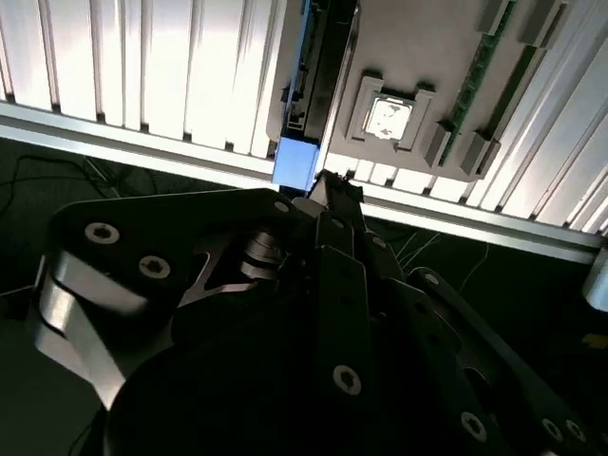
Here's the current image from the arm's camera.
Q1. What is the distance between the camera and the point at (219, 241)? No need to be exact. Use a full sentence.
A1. Measured from the camera, the point at (219, 241) is 0.10 m away.

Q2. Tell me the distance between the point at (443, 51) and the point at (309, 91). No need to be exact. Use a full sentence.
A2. From the point at (443, 51) to the point at (309, 91) it is 0.18 m.

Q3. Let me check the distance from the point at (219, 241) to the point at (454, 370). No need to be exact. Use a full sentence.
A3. Measured point to point, the point at (219, 241) and the point at (454, 370) are 0.06 m apart.

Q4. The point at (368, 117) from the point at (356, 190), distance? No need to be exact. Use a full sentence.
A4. The point at (356, 190) lies at a distance from the point at (368, 117) of about 0.18 m.

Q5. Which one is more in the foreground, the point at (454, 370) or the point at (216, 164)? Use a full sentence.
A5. Between the point at (454, 370) and the point at (216, 164), the one that comes first in depth is the point at (454, 370).

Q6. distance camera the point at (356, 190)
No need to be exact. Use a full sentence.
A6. The distance from the camera to the point at (356, 190) is 0.16 m.

